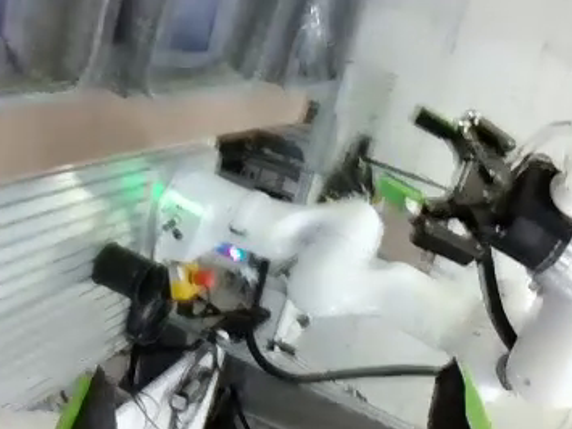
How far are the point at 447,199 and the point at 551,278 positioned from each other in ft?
0.393

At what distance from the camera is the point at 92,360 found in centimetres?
107.9

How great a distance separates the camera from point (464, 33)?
3.556m

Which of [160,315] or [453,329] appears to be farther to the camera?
[160,315]

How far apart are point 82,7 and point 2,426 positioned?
1.073 feet

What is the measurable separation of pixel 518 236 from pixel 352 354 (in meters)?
3.526

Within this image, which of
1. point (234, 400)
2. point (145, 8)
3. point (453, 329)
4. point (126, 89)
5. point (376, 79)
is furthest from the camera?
point (234, 400)

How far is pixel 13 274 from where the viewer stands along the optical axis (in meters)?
0.772

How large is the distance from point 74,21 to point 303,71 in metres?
0.705

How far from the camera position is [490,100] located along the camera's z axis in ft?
11.676

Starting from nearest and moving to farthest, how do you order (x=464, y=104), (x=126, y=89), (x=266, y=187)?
1. (x=126, y=89)
2. (x=266, y=187)
3. (x=464, y=104)

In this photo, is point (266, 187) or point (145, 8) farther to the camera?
point (266, 187)

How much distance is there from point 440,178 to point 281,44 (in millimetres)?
3089

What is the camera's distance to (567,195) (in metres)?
0.429

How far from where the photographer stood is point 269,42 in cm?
75.6

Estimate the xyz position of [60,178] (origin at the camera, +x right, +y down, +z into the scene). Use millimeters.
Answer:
(-324, -54, 798)

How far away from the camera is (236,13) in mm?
751

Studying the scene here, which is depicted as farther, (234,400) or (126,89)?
(234,400)

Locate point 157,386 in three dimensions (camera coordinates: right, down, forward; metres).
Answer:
(-0.262, 0.354, 1.146)

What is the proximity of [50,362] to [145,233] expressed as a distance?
30.2 cm

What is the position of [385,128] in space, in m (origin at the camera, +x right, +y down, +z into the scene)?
(0.672, -0.576, 3.848)

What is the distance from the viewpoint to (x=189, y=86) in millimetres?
611

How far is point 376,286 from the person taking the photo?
0.956m
